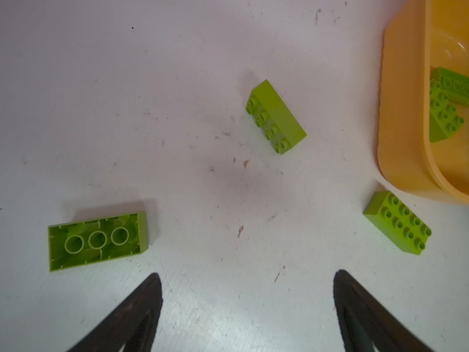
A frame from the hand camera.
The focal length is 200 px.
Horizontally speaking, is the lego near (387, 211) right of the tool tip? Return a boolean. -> True
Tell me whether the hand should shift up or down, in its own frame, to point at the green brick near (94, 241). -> down
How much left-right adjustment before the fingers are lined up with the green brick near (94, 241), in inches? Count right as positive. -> -4.7
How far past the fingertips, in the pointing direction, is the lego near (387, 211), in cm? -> 10.3
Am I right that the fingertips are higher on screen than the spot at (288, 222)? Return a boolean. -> False
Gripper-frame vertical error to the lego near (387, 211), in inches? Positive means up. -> -1.5
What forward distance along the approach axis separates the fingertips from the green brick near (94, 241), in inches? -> 2.2
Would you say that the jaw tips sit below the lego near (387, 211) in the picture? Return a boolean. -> True
